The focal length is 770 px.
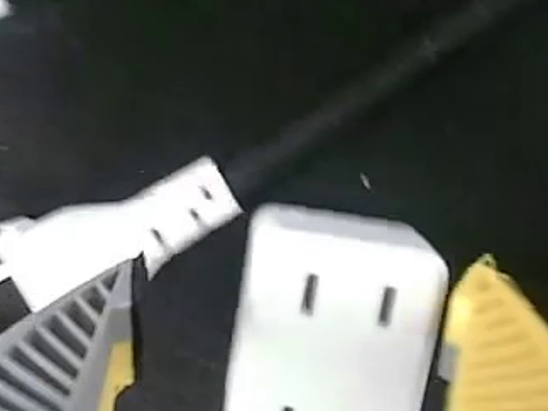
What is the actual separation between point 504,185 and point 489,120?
1.2 cm

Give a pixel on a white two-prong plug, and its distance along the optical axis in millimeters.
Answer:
(105, 241), 138 millimeters

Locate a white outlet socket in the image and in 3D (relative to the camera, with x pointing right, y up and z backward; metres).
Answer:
(334, 376), at (0.009, -0.027, -0.127)

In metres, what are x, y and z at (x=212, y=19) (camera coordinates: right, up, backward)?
(-0.011, 0.033, -0.135)

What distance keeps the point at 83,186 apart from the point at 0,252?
0.81 inches

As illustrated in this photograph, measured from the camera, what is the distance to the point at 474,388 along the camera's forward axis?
10.2cm

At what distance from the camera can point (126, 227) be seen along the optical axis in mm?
138

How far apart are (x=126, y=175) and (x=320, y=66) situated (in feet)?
0.13

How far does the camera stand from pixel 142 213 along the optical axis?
139 millimetres

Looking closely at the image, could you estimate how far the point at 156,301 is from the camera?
146mm

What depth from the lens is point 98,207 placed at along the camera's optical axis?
13.9 cm

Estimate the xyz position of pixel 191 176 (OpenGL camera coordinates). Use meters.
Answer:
(-0.015, 0.005, -0.139)

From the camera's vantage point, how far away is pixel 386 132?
0.465 ft

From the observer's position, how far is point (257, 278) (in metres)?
0.12

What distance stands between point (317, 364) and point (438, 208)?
3.9 centimetres

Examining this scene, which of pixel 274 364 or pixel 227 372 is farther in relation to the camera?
pixel 227 372

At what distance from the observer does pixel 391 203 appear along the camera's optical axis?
0.474ft
